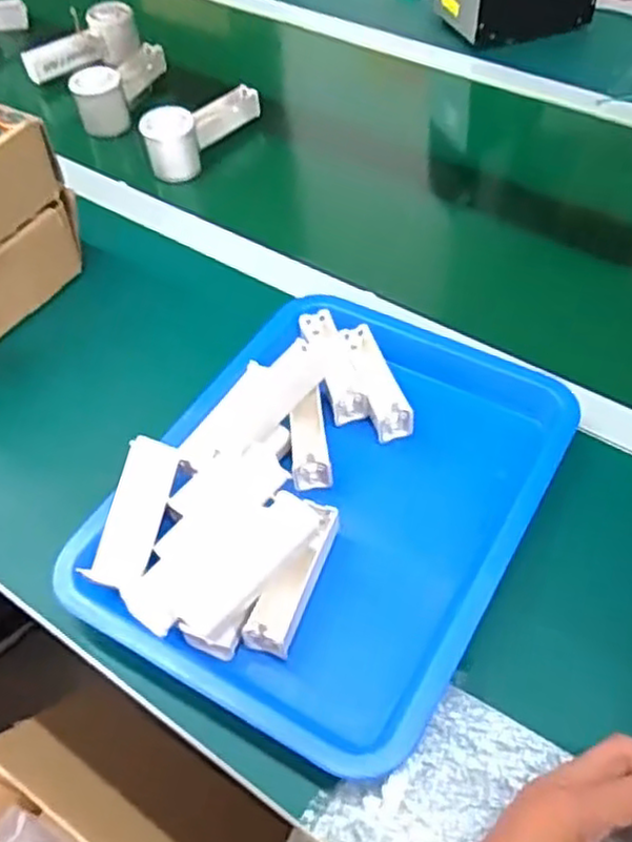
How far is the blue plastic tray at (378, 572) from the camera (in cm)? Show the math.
Opposite edges: (436, 336), (209, 702)
True size ≈ 30.9 cm
Size in pixels = √((436 − 209)² + (702 − 336)²) = 431 px
Focal length ≈ 730 px
Distance from the camera = focal length × true size ÷ size in pixels = 730 × 30.9 ÷ 431 = 52.3 cm
